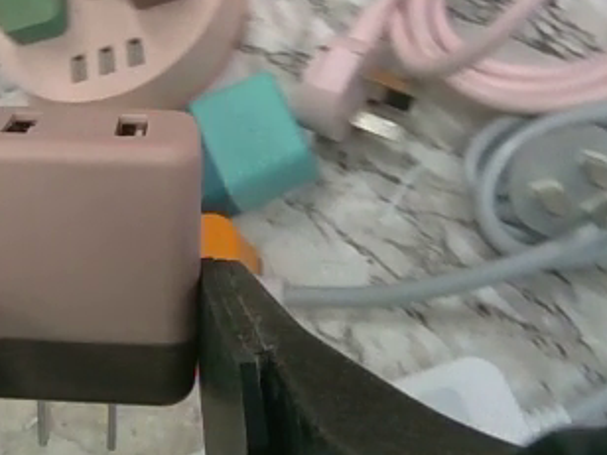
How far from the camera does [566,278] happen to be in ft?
0.980

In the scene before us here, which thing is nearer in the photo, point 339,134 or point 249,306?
point 249,306

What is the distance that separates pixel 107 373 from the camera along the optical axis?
130 millimetres

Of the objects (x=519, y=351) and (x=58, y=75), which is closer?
(x=519, y=351)

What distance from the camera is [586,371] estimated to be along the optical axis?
29.0cm

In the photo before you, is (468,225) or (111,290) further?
(468,225)

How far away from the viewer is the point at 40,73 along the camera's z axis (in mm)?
327

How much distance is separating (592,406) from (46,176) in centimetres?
20.7

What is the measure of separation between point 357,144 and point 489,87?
5.3 cm

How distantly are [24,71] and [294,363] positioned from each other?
0.267 m

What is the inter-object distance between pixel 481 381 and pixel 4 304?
17.0 cm

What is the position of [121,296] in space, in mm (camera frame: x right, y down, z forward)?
(-28, 10, 127)

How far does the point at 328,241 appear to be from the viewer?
1.037 feet

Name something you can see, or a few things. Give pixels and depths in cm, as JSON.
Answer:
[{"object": "round pink socket hub", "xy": [117, 26], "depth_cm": 32.6}, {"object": "pink-brown plug", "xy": [75, 223], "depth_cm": 12.3}]

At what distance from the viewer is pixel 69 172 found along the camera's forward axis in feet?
0.398

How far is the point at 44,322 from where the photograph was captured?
126 mm

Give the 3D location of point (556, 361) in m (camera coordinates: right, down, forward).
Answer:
(0.076, 0.041, 0.292)

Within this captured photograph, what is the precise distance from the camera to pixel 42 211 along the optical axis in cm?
12.2
